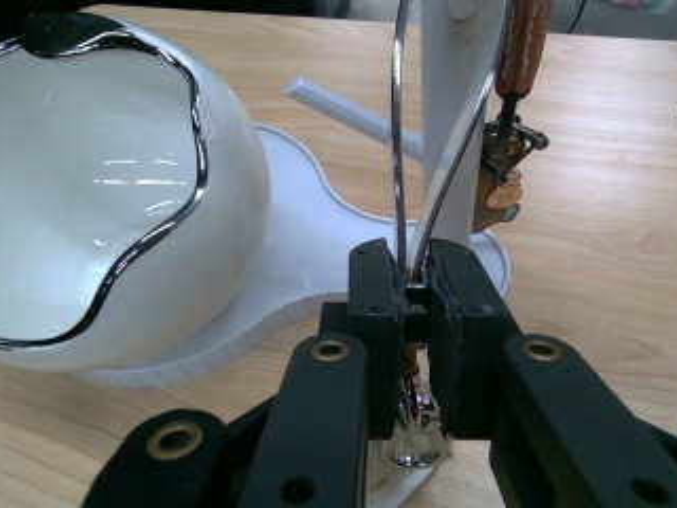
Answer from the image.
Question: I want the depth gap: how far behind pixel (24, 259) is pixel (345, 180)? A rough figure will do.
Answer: Depth difference is 5 centimeters.

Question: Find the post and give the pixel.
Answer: (453, 128)

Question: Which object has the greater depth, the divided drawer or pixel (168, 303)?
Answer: The camera can't see the divided drawer from here.

